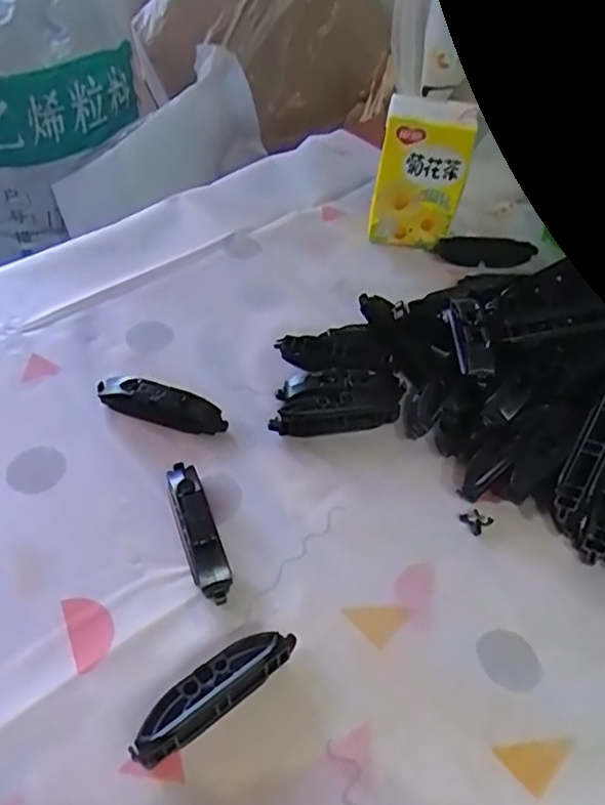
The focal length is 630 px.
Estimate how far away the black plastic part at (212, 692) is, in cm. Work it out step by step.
Endpoints: (133, 761), (290, 634)
Physical span ~ 9.1 cm
Span in pixels = sqrt((290 - 133)**2 + (761 - 634)**2) = 202 px
Distance from the camera = focal length * physical span / span in pixels = 630 * 9.1 / 202 = 28.4 cm
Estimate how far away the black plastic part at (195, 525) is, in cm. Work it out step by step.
Endpoints: (175, 463), (223, 603)
Physical span ~ 7.8 cm
Span in pixels = sqrt((223 - 175)**2 + (603 - 463)**2) = 148 px
Distance from the camera = focal length * physical span / span in pixels = 630 * 7.8 / 148 = 33.2 cm
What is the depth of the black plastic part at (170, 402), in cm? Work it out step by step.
Endpoints: (97, 385), (228, 424)
Physical span ~ 8.3 cm
Span in pixels = sqrt((228 - 97)**2 + (424 - 385)**2) = 137 px
Distance from the camera = focal length * physical span / span in pixels = 630 * 8.3 / 137 = 38.2 cm
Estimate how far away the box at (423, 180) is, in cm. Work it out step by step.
Endpoints: (436, 100), (409, 246)
Physical span ~ 11.8 cm
Span in pixels = sqrt((436 - 409)**2 + (246 - 100)**2) = 148 px
Distance from the camera = focal length * physical span / span in pixels = 630 * 11.8 / 148 = 50.2 cm
